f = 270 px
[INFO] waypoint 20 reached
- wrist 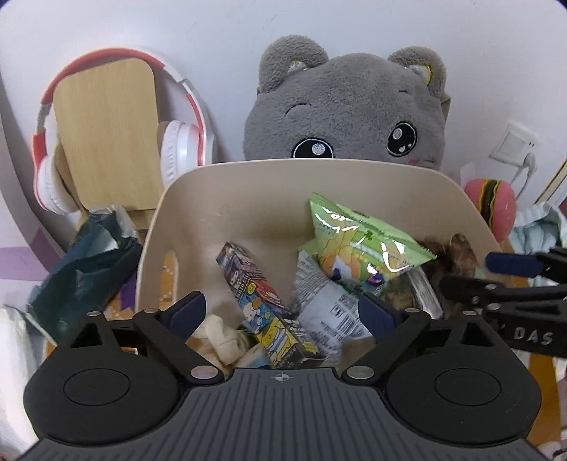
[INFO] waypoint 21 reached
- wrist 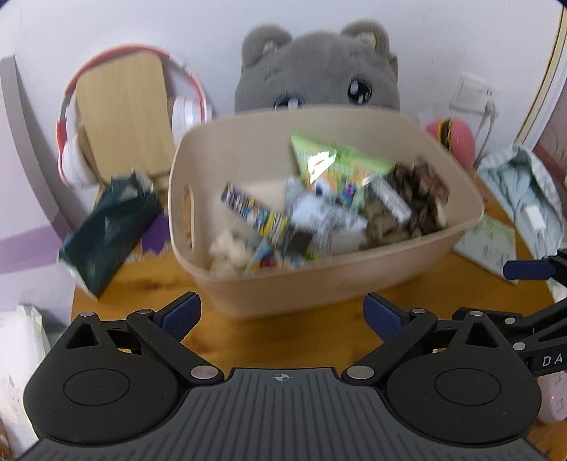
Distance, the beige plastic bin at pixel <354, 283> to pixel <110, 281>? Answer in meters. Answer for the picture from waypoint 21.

0.291 m

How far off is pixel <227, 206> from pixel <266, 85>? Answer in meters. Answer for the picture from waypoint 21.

0.169 m

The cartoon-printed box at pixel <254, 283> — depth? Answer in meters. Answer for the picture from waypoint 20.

0.220 m

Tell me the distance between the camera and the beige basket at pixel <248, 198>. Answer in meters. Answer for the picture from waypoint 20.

0.254 m

